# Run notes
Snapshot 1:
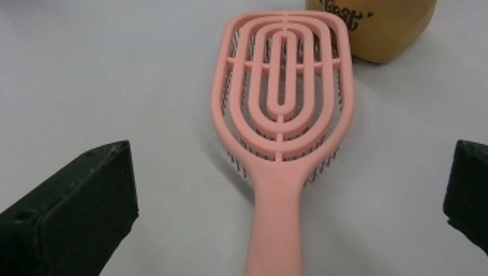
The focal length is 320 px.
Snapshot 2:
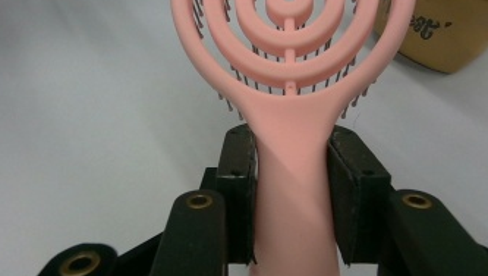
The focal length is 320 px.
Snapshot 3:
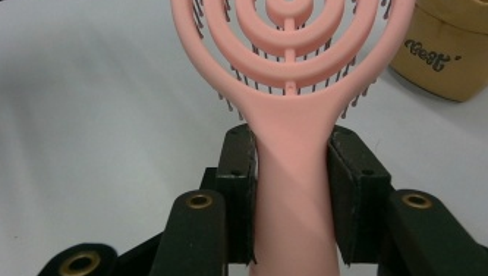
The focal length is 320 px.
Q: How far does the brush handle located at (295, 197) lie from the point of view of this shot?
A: 2.9 inches
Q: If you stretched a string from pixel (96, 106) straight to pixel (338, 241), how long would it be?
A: 9.9 inches
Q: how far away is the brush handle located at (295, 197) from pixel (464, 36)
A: 7.2 inches
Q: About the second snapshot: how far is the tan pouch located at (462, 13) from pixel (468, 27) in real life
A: 0.4 inches
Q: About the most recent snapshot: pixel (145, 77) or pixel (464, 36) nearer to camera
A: pixel (464, 36)
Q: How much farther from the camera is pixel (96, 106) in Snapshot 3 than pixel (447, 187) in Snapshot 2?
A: 4.2 inches
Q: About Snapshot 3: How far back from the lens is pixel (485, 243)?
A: 6.4 inches
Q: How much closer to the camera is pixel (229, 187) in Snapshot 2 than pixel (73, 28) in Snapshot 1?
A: 7.8 inches
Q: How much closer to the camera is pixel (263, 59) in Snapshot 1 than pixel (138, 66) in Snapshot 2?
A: 2.5 inches
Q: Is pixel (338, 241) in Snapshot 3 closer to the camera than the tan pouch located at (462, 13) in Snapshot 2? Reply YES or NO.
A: YES
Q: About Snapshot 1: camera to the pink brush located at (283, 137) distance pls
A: 6.1 inches
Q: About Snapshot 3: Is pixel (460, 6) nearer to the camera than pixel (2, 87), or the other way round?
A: pixel (460, 6)
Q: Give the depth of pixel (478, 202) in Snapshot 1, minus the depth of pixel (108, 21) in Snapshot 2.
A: -8.2 inches
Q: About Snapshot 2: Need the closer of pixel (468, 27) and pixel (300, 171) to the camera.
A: pixel (300, 171)
